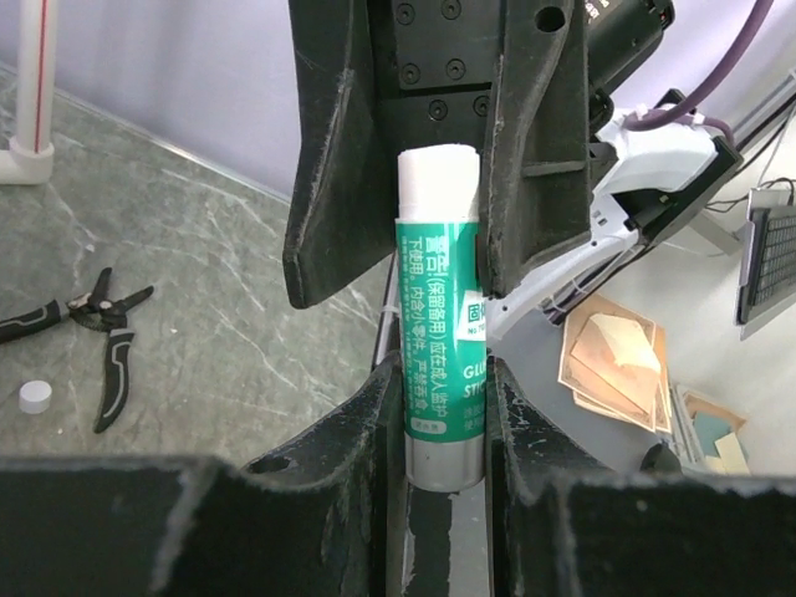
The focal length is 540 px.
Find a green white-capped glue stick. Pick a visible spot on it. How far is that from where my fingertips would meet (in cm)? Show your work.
Where the fingertips would meet: at (452, 365), depth ≈ 14.9 cm
Green white-capped glue stick: at (442, 297), depth ≈ 11.0 cm
Forward = object depth - fingertip depth = 11.0 - 14.9 = -3.9 cm
Right of the fingertips ≈ -0.1 cm
Down from the fingertips ≈ -1.8 cm
Total distance = √(forward² + right² + down²) = √((-3.9)² + (-0.1)² + (-1.8)²) = 4.3 cm
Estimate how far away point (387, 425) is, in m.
0.092
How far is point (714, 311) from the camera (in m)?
1.246
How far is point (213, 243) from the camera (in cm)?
63.3
